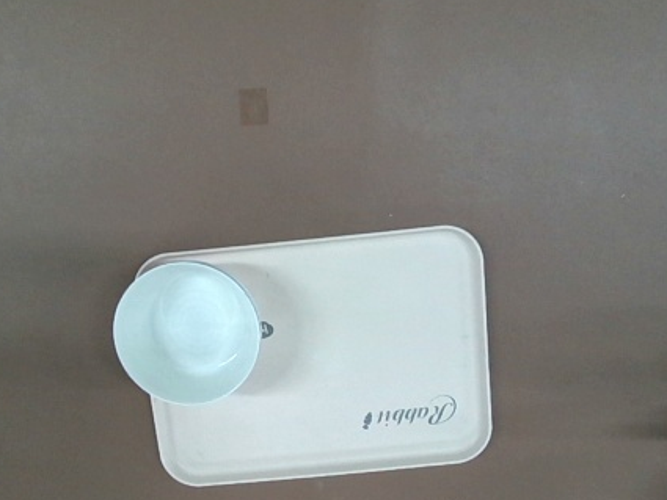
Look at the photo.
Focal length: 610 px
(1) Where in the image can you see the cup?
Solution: [187, 334]
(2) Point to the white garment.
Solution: Not in view
